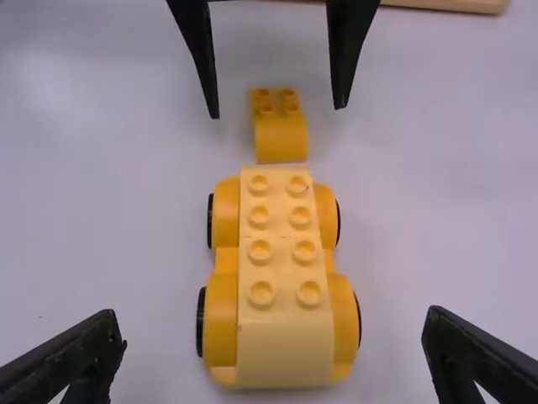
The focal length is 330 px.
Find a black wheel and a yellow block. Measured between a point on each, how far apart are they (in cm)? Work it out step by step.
Black wheel: at (203, 290), depth: about 12.3 cm
Yellow block: at (279, 122), depth: about 19.6 cm
Difference in the image plane: about 8.7 cm
Depth difference = 19.6 - 12.3 = 7.3 cm
Distance = sqrt(difference in the image plane^2 + depth difference^2) = sqrt(8.7^2 + 7.3^2) = 11.4 cm
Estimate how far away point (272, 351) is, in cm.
10.7
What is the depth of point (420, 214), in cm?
19.2
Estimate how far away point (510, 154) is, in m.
0.232
